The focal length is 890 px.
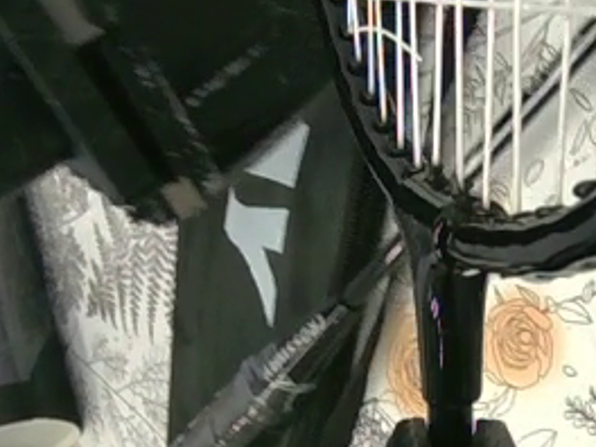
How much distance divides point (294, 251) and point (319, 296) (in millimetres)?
24

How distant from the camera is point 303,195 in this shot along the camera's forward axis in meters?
0.318

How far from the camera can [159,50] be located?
0.240 meters

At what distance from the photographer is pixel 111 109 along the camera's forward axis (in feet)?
0.758

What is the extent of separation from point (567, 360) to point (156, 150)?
12.1cm

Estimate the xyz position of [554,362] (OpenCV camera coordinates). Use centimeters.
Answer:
(7.0, 3.8, 23.6)

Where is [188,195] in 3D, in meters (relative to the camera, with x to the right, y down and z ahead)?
(-0.026, -0.006, 0.225)

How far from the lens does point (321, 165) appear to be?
0.308 metres

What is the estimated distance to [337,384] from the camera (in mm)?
303

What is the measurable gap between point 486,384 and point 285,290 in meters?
0.096

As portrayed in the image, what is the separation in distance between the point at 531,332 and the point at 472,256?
0.138m

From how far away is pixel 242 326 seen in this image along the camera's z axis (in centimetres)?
35.6

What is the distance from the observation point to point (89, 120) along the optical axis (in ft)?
0.712

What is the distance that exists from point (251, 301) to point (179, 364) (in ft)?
0.216

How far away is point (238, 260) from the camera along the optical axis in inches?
14.20

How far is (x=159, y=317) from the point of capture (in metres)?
0.441

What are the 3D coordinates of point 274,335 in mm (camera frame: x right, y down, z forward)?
(-8, 42, 336)
